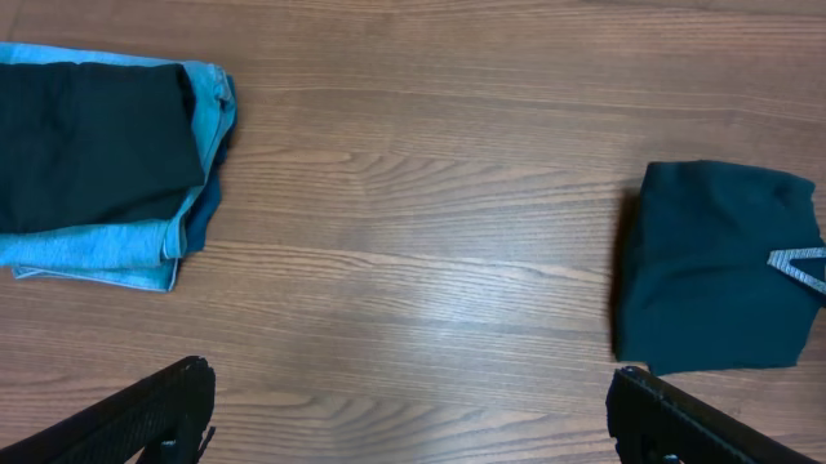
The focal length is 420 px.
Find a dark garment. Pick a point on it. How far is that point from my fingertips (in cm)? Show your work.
Where the fingertips would meet: pixel (410, 381), depth ≈ 9.5 cm
Dark garment: pixel (101, 165), depth ≈ 39.5 cm
Forward = object depth - fingertip depth = 39.5 - 9.5 = 30.0 cm
Right of the fingertips ≈ -29.7 cm
Down from the fingertips ≈ -9.8 cm
Straight-line distance = sqrt(forward^2 + right^2 + down^2) = sqrt(30.0^2 + (-29.7)^2 + (-9.8)^2) = 43.3 cm
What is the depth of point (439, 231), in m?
0.497
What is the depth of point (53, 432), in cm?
6.0
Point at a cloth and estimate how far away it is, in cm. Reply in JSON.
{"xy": [81, 251], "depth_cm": 42.0}
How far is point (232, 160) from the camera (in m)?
0.516
